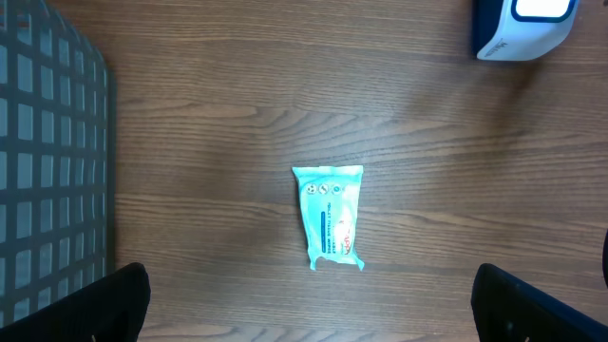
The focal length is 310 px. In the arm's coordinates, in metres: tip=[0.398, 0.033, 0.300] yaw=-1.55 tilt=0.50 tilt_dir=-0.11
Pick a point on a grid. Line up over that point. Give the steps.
Grid: pixel (53, 71)
Spot straight below the gripper: (288, 206)
Offset right in the picture ≈ -0.202 m
Offset up in the picture ≈ 0.124 m
Picture right, in the arm's axes = (cos(yaw), sin(yaw)) = (cos(-1.55), sin(-1.55)) = (0.021, -1.000)
Picture up, in the arm's axes = (-sin(yaw), cos(yaw)) = (1.000, 0.021)
Move = offset right × picture right + offset up × picture up = -0.202 × (0.021, -1.000) + 0.124 × (1.000, 0.021) = (0.120, 0.205) m
Goal = tip + move = (0.398, 0.033) + (0.120, 0.205) = (0.518, 0.238) m
Distance to move = √(0.120² + 0.205²) = 0.238 m
Lined up to begin with (within 0.02 m)? 0.238 ≥ 0.02, so no
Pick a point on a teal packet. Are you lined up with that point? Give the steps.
Teal packet: pixel (328, 183)
Spot straight below the gripper: (288, 206)
Offset right in the picture ≈ 0.048 m
Offset up in the picture ≈ 0.030 m
Picture right, in the arm's axes = (cos(yaw), sin(yaw)) = (cos(-1.55), sin(-1.55)) = (0.021, -1.000)
Picture up, in the arm's axes = (-sin(yaw), cos(yaw)) = (1.000, 0.021)
Move = offset right × picture right + offset up × picture up = 0.048 × (0.021, -1.000) + 0.030 × (1.000, 0.021) = (0.031, -0.047) m
Goal = tip + move = (0.398, 0.033) + (0.031, -0.047) = (0.429, -0.014) m
Distance to move = √(0.031² + (-0.047)²) = 0.056 m
Lined up (within 0.02 m)? 0.056 ≥ 0.02, so no
